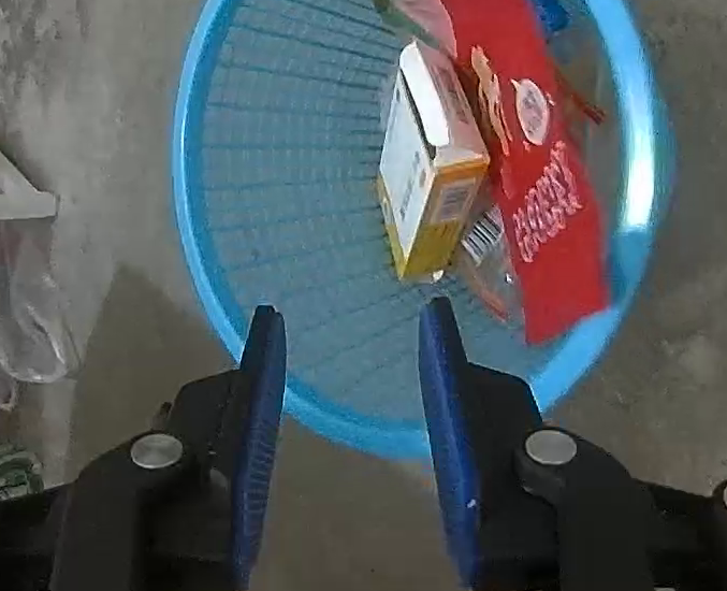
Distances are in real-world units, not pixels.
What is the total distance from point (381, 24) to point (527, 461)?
320 mm

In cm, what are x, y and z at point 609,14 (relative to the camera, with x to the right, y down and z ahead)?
(7.5, -8.1, 17.4)

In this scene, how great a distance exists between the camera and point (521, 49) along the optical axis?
0.752ft

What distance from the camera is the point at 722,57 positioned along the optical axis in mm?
332

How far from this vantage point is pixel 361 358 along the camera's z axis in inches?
13.55

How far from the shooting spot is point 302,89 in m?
0.365

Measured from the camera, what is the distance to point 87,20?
798 millimetres

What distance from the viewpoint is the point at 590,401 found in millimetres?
433

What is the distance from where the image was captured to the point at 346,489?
1.999 ft

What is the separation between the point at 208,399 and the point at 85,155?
852 millimetres

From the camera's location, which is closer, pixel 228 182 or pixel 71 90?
pixel 228 182

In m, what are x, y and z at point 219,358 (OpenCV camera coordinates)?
(-0.154, 0.071, 0.704)

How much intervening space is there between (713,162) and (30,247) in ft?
3.252

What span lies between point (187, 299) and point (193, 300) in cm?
1.1

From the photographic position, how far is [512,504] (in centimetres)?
7.8

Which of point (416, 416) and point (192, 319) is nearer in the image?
point (416, 416)

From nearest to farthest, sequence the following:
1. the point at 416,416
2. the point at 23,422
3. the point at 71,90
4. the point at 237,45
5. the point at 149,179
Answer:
the point at 416,416 → the point at 237,45 → the point at 149,179 → the point at 71,90 → the point at 23,422

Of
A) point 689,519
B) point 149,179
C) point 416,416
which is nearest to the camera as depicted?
point 689,519

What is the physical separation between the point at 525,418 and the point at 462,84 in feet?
0.809

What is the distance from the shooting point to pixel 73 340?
953mm

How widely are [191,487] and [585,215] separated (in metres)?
0.167

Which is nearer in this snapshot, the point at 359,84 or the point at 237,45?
the point at 237,45

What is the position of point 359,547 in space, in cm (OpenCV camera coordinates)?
(-0.3, 24.8, 61.3)
